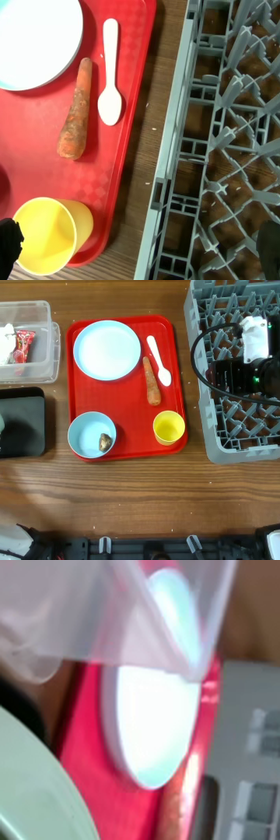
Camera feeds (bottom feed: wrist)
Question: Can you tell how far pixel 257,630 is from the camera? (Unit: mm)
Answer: 768 mm.

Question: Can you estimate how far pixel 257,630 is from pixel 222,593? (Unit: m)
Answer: 0.504 m.

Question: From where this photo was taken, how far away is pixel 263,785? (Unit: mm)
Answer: 615 mm.

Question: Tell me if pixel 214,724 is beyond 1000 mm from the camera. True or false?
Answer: False.

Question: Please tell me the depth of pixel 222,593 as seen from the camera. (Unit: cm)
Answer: 28.2 cm.

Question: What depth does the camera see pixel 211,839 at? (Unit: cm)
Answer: 60.7 cm.

